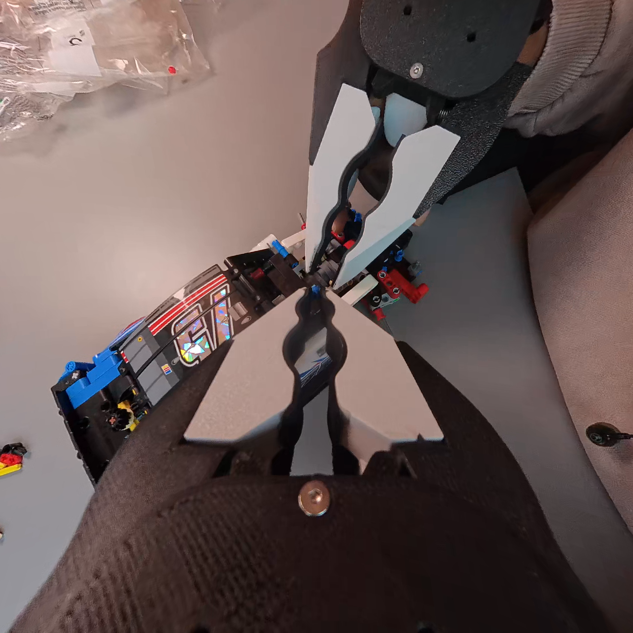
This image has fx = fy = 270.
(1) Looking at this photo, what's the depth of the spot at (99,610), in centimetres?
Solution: 3.8
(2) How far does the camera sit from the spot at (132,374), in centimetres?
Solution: 16.5
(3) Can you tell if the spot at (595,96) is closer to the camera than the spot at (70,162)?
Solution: yes
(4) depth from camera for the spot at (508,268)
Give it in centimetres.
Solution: 22.2
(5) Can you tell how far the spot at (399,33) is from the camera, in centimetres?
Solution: 12.0
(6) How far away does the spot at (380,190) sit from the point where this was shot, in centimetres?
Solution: 24.1
